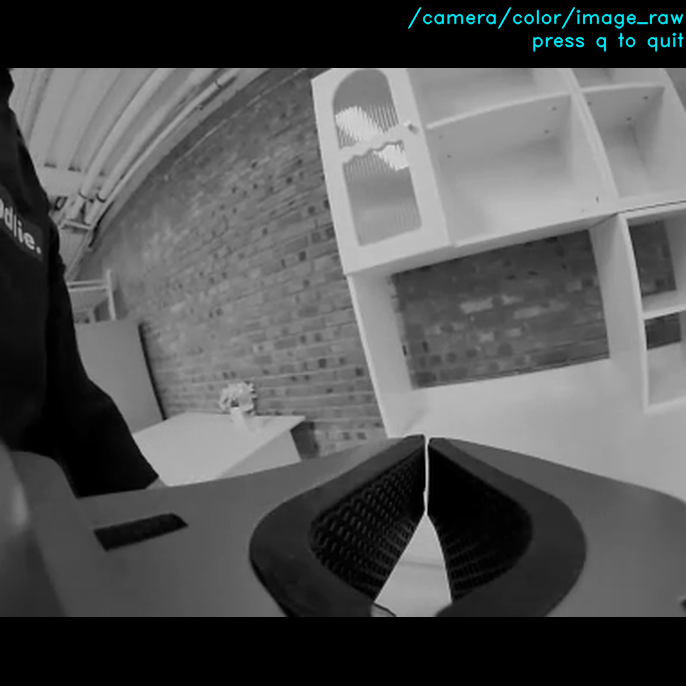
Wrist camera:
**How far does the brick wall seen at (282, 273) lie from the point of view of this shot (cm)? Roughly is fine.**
roughly 126 cm

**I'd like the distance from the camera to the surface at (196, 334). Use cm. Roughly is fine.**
roughly 171 cm

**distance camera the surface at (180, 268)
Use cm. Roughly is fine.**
roughly 170 cm

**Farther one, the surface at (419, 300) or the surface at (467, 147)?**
the surface at (419, 300)

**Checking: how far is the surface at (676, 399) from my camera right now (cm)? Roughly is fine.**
roughly 35 cm

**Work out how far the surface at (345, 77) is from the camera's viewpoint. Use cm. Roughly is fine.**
roughly 59 cm

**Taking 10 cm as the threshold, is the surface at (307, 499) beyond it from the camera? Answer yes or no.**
no

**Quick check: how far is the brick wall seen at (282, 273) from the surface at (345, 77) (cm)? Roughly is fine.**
roughly 84 cm

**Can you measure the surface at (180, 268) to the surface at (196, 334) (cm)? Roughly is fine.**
roughly 43 cm

